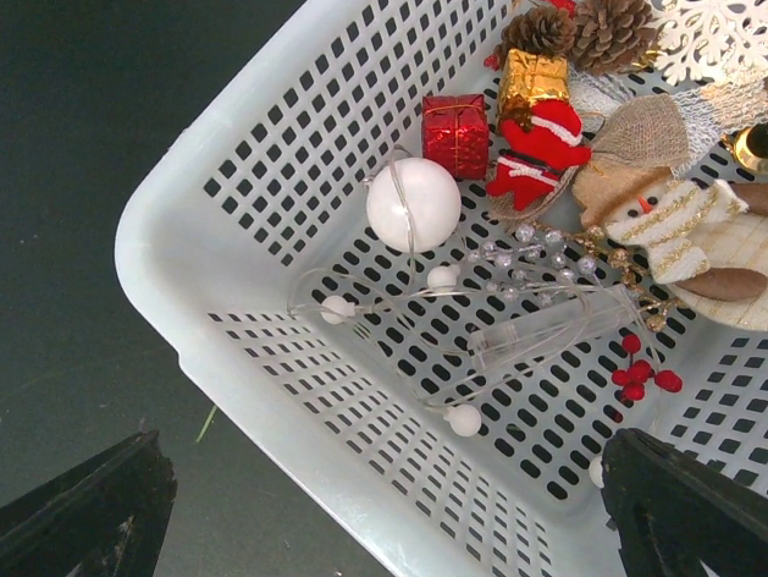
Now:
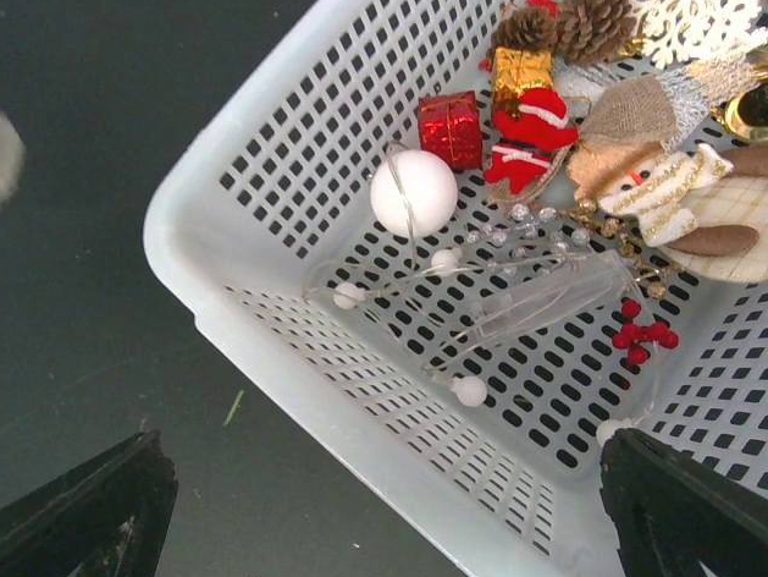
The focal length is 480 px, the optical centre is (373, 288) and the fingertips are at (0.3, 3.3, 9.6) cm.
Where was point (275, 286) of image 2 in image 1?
[259, 303]
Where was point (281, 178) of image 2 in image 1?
[271, 182]
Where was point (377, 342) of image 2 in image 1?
[366, 362]
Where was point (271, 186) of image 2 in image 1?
[260, 191]
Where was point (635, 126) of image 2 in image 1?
[647, 149]
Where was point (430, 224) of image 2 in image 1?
[430, 240]
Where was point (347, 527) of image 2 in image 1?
[329, 556]
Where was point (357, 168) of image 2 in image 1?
[351, 169]
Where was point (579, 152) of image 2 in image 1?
[587, 170]
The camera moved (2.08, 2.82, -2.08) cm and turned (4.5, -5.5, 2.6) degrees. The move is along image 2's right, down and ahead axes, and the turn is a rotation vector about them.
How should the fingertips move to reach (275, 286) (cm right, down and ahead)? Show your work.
In image 1: (259, 303)
Lens distortion: small
With the camera's turn undone = (259, 303) rotated by (-4.5, 5.5, -2.6) degrees = (308, 344)
Shift in y = 344 - 286 = 58 px
Pixels from centre = 344 - 288 = 56 px
Depth = (focal length * move down - pixels from centre * move ahead) / shift = (480 * 2.82 - 56 * (-2.08)) / 58 = (1353.6 - (-116.48)) / 58 = 1470.08 / 58 = 25.3 cm
Right of the camera = (x - centre x) * depth / focal length = (275 - 373) * 25.3 / 480 = -5.2 cm
Down from the camera = (y - centre y) * depth / focal length = (286 - 288) * 25.3 / 480 = -0.1 cm
From the fingertips = (right, down, depth) - fingertips = (-5.2, -0.1, 25.3) - (0.3, 3.3, 9.6) = (-5.5, -3.4, 15.7) cm
If I closed now, would that point be between the fingertips? no
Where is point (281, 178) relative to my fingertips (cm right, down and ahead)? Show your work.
In image 1: (271, 182)
Lens distortion: small
With the camera's turn undone = (271, 182) rotated by (-4.5, 5.5, -2.6) degrees = (316, 226)
Shift in y = 226 - 178 = 48 px
Pixels from centre = 226 - 288 = -62 px
Depth = (focal length * move down - pixels from centre * move ahead) / shift = (480 * 2.82 - (-62) * (-2.08)) / 48 = (1353.6 - 128.96) / 48 = 1224.64 / 48 = 25.5 cm
Right of the camera = (x - centre x) * depth / focal length = (281 - 373) * 25.5 / 480 = -4.9 cm
Down from the camera = (y - centre y) * depth / focal length = (178 - 288) * 25.5 / 480 = -5.8 cm
From the fingertips = (right, down, depth) - fingertips = (-4.9, -5.8, 25.5) - (0.3, 3.3, 9.6) = (-5.2, -9.1, 15.9) cm
If I closed now, would that point be between the fingertips? no
